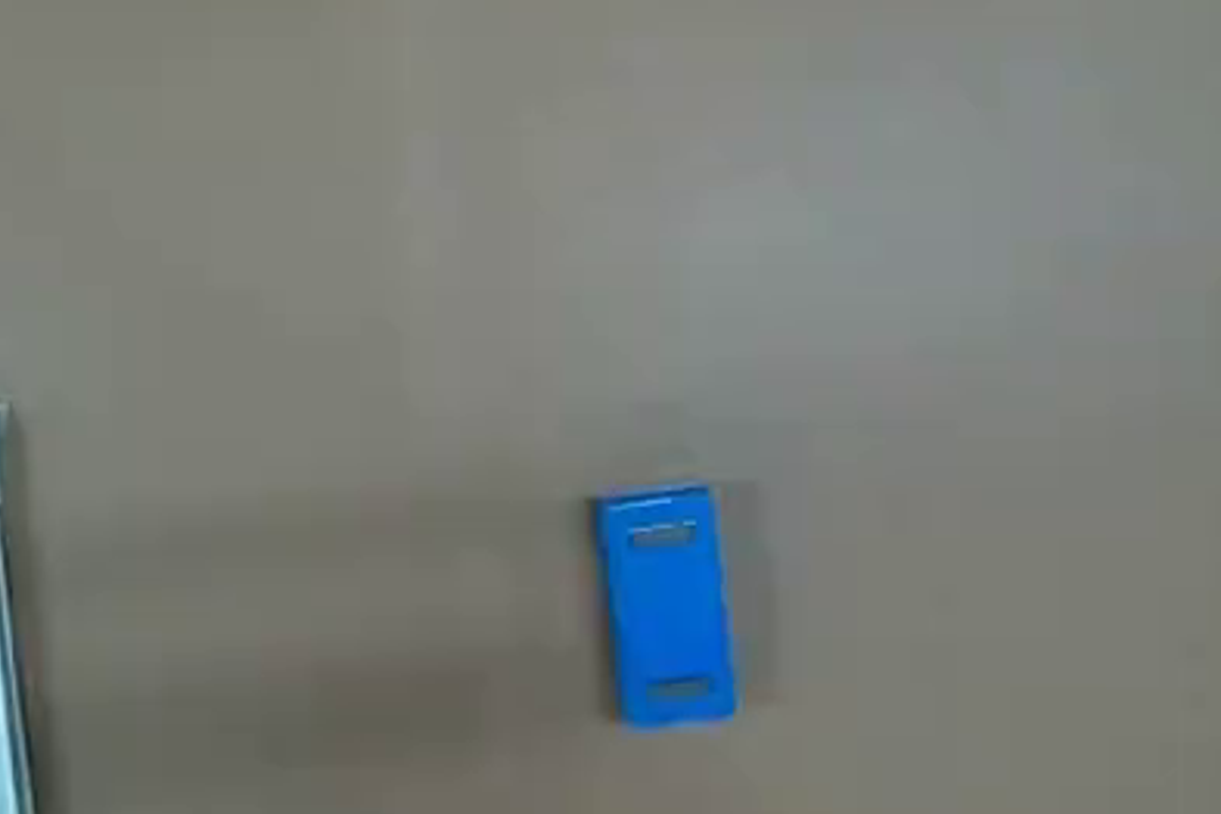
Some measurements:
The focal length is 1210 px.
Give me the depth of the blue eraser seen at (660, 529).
54.8 cm

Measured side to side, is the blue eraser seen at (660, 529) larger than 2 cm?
Yes

